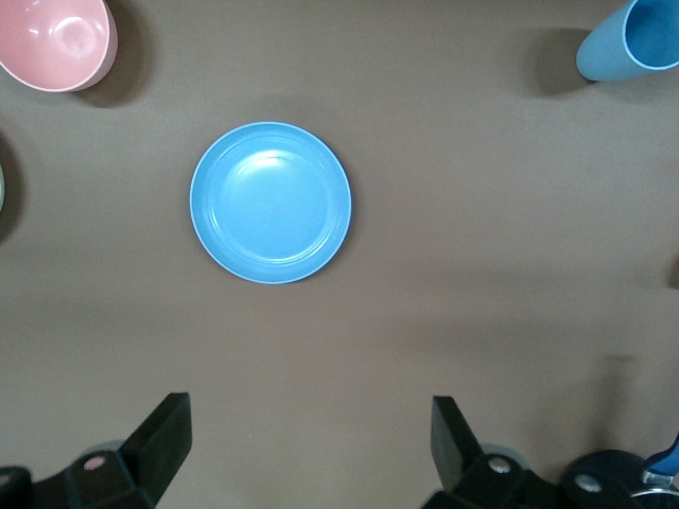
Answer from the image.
Question: Find the real distance, not the image one, between pixel (82, 209) and pixel (321, 159).
A. 12.6 inches B. 7.0 inches
Answer: A

Question: I'd like the distance from the camera to pixel (321, 159).
A. 20.0 inches B. 11.0 inches
Answer: A

Question: Depth of pixel (164, 33) from the viewer?
A. 19.2 inches B. 9.8 inches C. 5.0 inches D. 37.6 inches
Answer: A

Question: I want to know how far pixel (212, 65) is from the camera.
A. 19.5 inches B. 9.9 inches C. 13.9 inches
Answer: A

